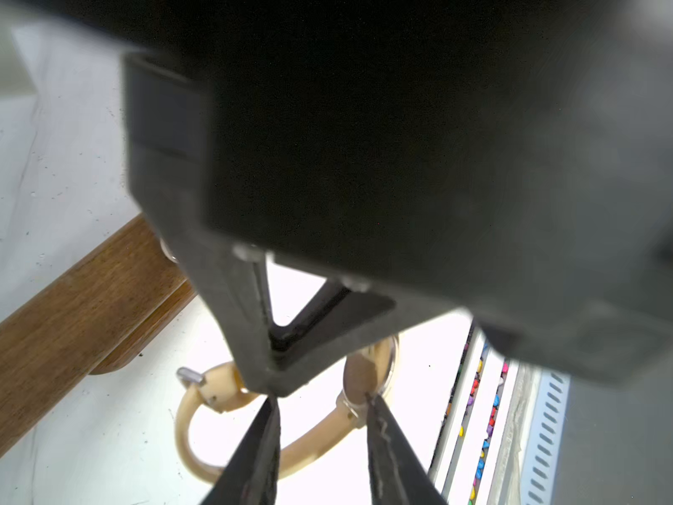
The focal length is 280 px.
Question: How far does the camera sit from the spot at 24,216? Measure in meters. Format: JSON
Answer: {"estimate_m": 0.233}

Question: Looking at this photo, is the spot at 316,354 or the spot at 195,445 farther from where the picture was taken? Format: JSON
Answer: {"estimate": "spot at 195,445"}

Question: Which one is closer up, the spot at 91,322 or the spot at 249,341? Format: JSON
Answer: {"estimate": "spot at 249,341"}

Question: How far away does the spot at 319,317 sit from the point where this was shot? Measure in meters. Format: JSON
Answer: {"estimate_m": 0.086}

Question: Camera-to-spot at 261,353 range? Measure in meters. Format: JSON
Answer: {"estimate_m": 0.079}

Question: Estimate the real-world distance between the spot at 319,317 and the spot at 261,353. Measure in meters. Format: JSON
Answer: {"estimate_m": 0.019}

